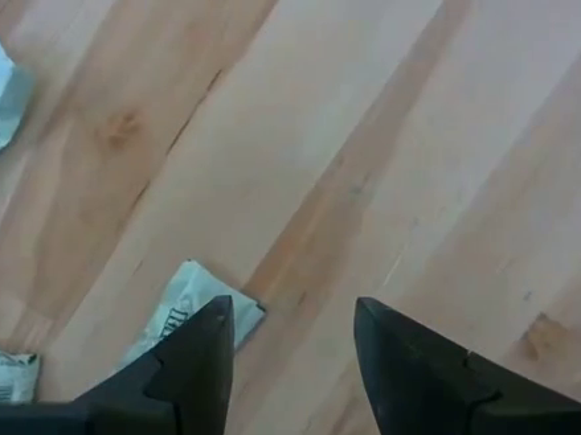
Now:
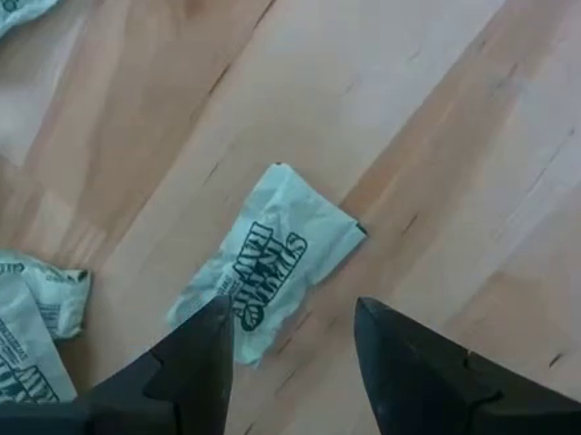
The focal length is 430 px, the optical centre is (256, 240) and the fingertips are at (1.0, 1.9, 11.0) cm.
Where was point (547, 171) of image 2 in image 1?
[401, 255]
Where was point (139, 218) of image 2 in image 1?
[79, 309]
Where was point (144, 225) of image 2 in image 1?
[84, 314]
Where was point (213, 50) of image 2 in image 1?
[134, 174]
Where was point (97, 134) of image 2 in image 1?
[42, 242]
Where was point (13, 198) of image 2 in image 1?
out of view
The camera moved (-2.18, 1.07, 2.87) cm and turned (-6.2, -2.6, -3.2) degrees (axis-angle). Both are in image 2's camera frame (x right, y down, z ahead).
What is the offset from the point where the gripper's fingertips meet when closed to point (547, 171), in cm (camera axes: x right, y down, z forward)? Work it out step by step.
Same point in image 1: (401, 255)
Lens distortion: small
Corrected for the turn = (401, 255) rotated by (6.2, 2.6, 3.2) degrees = (423, 217)
Shift in x = 423 − 547 = -124 px
Pixels from centre = 423 − 256 = 167 px
Depth = (focal length × move right − pixels from centre × move ahead) ÷ shift = (430 × (-2.18) − 167 × 2.87) ÷ (-124) = (-937.4 − 479.29) ÷ (-124) = -1416.69 ÷ (-124) = 11.4 cm
Right of the camera = (x − centre x) × depth ÷ focal length = (547 − 256) × 11.4 ÷ 430 = 7.7 cm
Down from the camera = (y − centre y) × depth ÷ focal length = (171 − 240) × 11.4 ÷ 430 = -1.8 cm
From the fingertips = (right, down, depth) − fingertips = (7.7, -1.8, 11.4) − (1.0, 1.9, 11.0) = (6.7, -3.7, 0.4) cm
If I closed now, would that point be between the fingertips? no
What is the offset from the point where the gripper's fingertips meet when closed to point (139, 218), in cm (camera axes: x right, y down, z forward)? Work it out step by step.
Same point in image 1: (79, 309)
Lens distortion: small
Corrected for the turn = (79, 309) rotated by (6.2, 2.6, 3.2) degrees = (101, 252)
Shift in x = 101 − 139 = -38 px
Pixels from centre = 101 − 256 = -155 px
Depth = (focal length × move right − pixels from centre × move ahead) ÷ shift = (430 × (-2.18) − (-155) × 2.87) ÷ (-38) = (-937.4 − (-444.85)) ÷ (-38) = -492.55 ÷ (-38) = 13.0 cm
Right of the camera = (x − centre x) × depth ÷ focal length = (139 − 256) × 13.0 ÷ 430 = -3.5 cm
Down from the camera = (y − centre y) × depth ÷ focal length = (218 − 240) × 13.0 ÷ 430 = -0.7 cm
From the fingertips = (right, down, depth) − fingertips = (-3.5, -0.7, 13.0) − (1.0, 1.9, 11.0) = (-4.5, -2.6, 2.0) cm
If I closed now, would that point be between the fingertips? no
